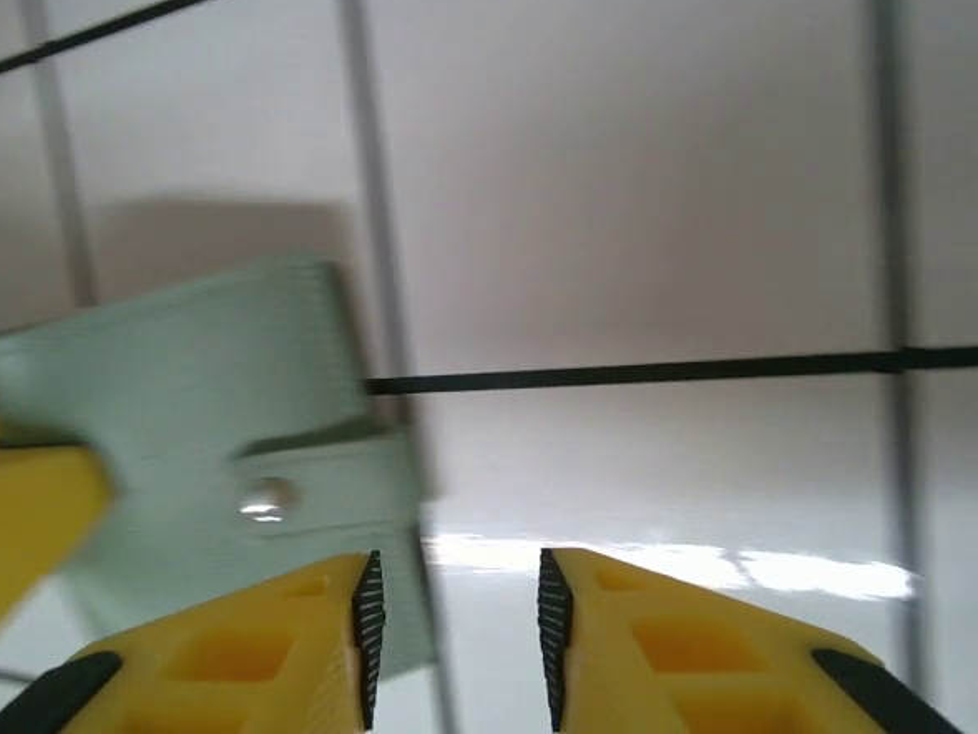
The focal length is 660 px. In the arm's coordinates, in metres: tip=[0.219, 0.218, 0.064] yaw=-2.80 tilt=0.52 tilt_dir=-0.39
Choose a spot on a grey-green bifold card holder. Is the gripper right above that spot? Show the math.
Grey-green bifold card holder: at (216, 389)
Spot straight below the gripper: (558, 468)
Error right in the image ≈ -0.076 m
Error up in the image ≈ 0.016 m
Image right, in the arm's axes = (cos(yaw), sin(yaw)) = (cos(-2.80), sin(-2.80)) = (-0.942, -0.335)
Image up, in the arm's axes = (-sin(yaw), cos(yaw)) = (0.335, -0.942)
Move = error right * image right + error up * image up = -0.076 * (-0.942, -0.335) + 0.016 * (0.335, -0.942) = (0.077, 0.010) m
New position = tip + move = (0.219, 0.218) + (0.077, 0.010) = (0.296, 0.228) m
Length of the move = sqrt(0.077^2 + 0.010^2) = 0.078 m
Lined up (within 0.02 m)? 0.078 >= 0.02, so no
